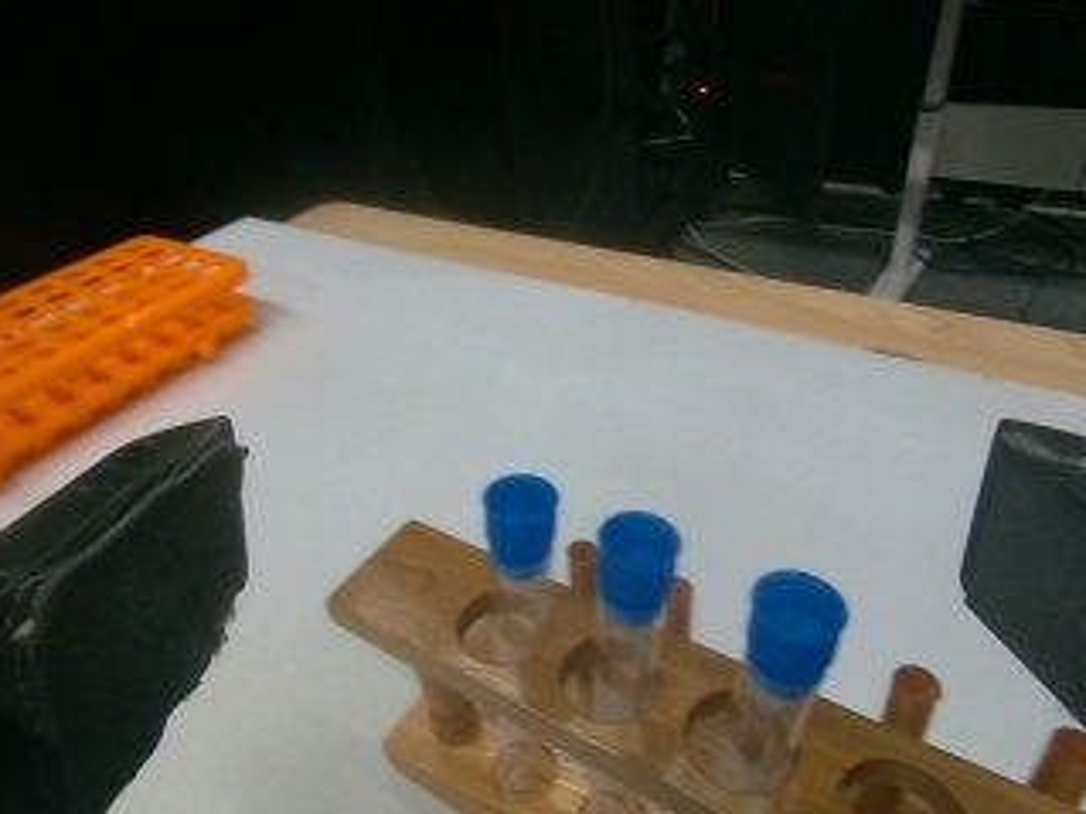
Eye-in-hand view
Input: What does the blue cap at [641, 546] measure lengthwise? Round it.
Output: 0.02 m
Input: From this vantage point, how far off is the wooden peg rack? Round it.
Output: 0.19 m
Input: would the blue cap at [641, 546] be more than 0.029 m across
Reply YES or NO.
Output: NO
